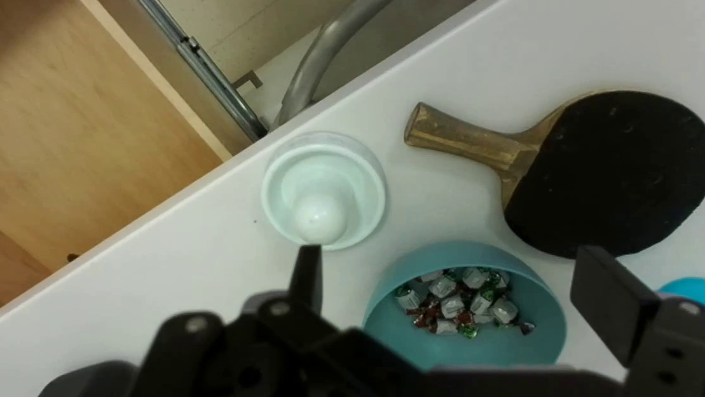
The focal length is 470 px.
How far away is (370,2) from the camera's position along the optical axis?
15.70 inches

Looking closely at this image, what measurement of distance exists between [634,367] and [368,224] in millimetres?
308

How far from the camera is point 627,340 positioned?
0.128 metres

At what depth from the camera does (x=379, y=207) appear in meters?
0.381

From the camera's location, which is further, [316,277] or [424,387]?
[316,277]

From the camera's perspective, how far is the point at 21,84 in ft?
1.723

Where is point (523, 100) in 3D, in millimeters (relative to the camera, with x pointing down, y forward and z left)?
(-74, 353, -129)

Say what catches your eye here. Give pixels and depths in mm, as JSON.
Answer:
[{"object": "white countertop", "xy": [140, 285], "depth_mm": 455}, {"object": "pale wooden drawer", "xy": [76, 108], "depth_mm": 539}]

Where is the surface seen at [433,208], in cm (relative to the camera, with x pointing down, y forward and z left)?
(0.9, 40.6, -7.1)

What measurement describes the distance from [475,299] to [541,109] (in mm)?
184

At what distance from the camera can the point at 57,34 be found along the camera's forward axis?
0.497 m

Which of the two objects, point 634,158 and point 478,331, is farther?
point 478,331

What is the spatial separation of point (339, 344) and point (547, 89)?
314 mm

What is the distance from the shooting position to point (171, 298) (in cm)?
46.4

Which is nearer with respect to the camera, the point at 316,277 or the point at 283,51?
the point at 316,277

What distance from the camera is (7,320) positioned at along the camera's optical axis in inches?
18.83

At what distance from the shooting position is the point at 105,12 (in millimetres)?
412

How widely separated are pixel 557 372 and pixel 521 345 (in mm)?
387
